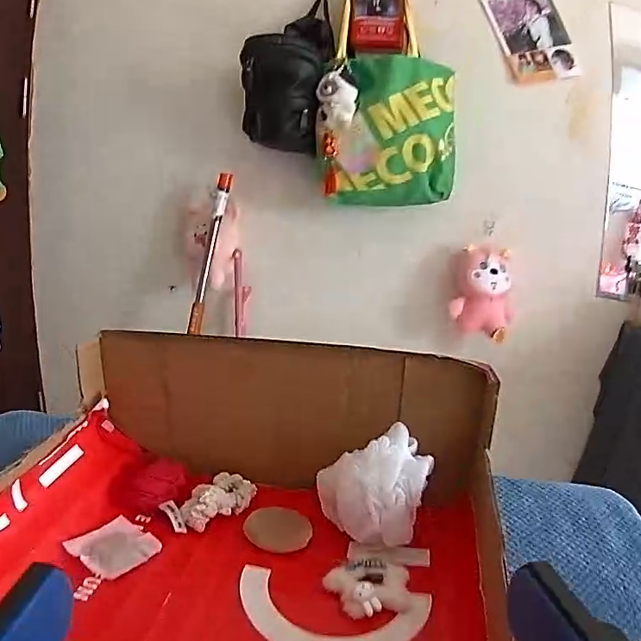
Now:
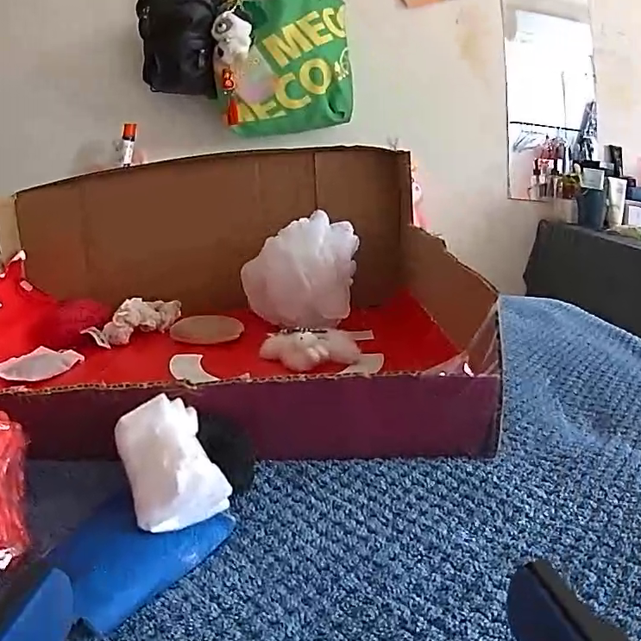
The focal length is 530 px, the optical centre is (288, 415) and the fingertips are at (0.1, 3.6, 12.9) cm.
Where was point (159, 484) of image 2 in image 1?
out of view
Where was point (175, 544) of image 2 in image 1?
out of view
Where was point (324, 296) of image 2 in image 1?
[391, 528]
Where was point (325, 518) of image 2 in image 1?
out of view
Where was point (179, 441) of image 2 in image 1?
out of view
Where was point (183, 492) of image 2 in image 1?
out of view
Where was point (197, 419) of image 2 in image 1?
out of view
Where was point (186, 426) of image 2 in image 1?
out of view
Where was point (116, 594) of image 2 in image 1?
out of view
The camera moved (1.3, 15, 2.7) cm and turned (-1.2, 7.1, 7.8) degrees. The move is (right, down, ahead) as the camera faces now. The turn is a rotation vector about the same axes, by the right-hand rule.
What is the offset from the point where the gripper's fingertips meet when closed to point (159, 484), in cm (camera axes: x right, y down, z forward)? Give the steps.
Match in image 1: out of view, so can't triangulate
Depth by eye ≈ 16.8 cm
Right of the camera = (x − centre x) × depth ÷ focal length = (159 − 288) × 16.8 ÷ 530 = -4.1 cm
Down from the camera = (y − centre y) × depth ÷ focal length = (484 − 415) × 16.8 ÷ 530 = 2.2 cm
Offset = (right, down, depth) − fingertips = (-4.1, 2.2, 16.8) − (0.1, 3.6, 12.9) = (-4.2, -1.4, 3.9) cm
If I closed now, would that point be between the fingertips? no
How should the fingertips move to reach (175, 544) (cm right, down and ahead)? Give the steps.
Match in image 1: out of view, so can't triangulate
Depth by eye ≈ 16.6 cm
Right of the camera ≈ -3.7 cm
Down from the camera ≈ 4.2 cm
Offset = (right, down, depth) − fingertips = (-3.7, 4.2, 16.6) − (0.1, 3.6, 12.9) = (-3.8, 0.6, 3.7) cm
If I closed now, would that point be between the fingertips? no
